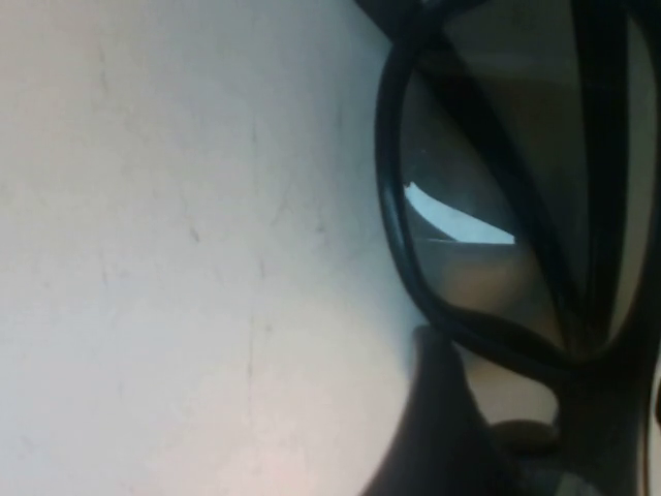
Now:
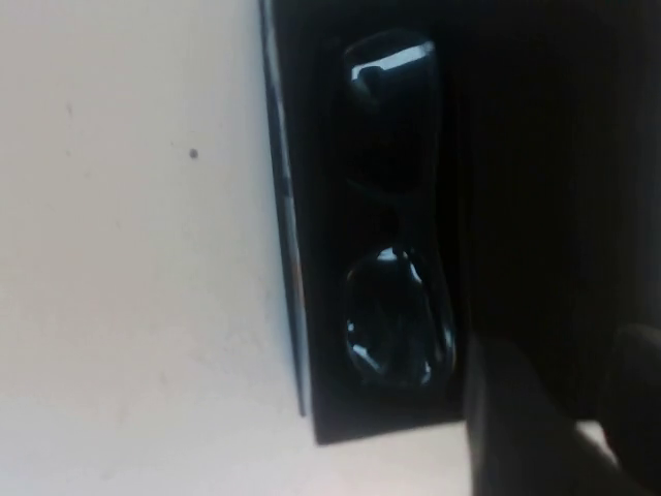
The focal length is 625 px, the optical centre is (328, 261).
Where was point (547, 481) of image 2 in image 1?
on the gripper
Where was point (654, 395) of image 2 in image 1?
on the gripper
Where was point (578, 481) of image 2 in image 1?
on the gripper
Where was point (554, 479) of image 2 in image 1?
on the gripper
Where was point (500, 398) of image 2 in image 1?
on the gripper
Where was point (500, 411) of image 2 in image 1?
on the gripper
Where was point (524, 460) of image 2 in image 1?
on the gripper
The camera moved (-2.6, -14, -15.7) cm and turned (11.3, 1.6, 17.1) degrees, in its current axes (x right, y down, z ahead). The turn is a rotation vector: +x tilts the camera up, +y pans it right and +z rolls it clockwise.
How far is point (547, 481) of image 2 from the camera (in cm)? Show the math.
Match in image 1: it moves with the camera, so can't triangulate
Estimated depth ≈ 7.1 cm
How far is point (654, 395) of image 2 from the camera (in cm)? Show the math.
Match in image 1: it moves with the camera, so can't triangulate
Estimated depth ≈ 11.4 cm
